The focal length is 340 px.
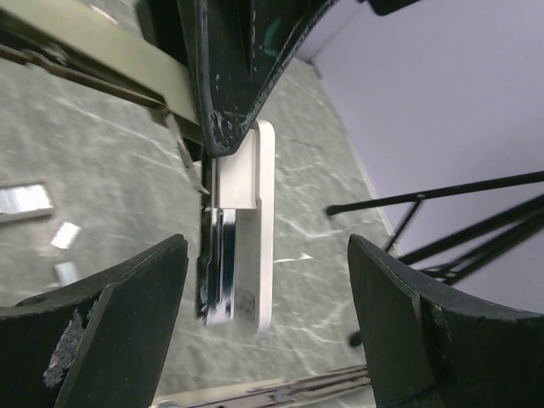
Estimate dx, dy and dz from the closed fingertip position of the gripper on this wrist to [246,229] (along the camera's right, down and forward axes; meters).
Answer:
(-0.010, -0.005, 0.011)

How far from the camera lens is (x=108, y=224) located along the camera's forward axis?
0.316 meters

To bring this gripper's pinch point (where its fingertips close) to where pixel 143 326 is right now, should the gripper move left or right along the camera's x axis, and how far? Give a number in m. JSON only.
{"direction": "left", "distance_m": 0.037}

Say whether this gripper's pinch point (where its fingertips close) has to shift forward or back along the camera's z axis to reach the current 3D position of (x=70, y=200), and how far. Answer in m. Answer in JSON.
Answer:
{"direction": "forward", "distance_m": 0.154}

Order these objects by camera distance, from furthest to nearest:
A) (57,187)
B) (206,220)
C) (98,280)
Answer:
(57,187) → (206,220) → (98,280)

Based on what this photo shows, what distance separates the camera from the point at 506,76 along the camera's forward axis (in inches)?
23.25

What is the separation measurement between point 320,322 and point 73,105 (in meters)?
0.388

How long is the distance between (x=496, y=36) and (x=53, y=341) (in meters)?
0.770

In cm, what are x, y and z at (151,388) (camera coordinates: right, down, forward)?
(-4.2, 6.2, 11.0)

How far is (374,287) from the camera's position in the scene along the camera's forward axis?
0.108 m

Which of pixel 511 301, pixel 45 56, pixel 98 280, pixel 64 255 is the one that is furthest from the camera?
pixel 511 301

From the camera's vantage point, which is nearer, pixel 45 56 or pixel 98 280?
pixel 98 280

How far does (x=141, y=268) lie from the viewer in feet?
0.336

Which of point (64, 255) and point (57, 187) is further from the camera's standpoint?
point (57, 187)

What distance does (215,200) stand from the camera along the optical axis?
0.151 metres

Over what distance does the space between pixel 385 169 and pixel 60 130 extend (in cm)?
62.4

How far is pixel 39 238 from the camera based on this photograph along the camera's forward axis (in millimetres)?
272

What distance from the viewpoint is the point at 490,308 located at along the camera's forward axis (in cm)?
7.0

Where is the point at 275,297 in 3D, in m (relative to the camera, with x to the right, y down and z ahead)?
(-0.003, 0.117, 0.410)

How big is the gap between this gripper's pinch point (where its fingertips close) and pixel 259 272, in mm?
16

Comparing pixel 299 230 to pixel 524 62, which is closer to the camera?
pixel 299 230

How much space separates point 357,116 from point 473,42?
0.890 feet

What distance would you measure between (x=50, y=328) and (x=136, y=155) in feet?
1.118

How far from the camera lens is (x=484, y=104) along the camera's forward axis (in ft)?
2.014

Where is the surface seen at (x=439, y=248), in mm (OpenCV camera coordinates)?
(226, 65, 464)

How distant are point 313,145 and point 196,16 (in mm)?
553

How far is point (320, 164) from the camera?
0.642 m
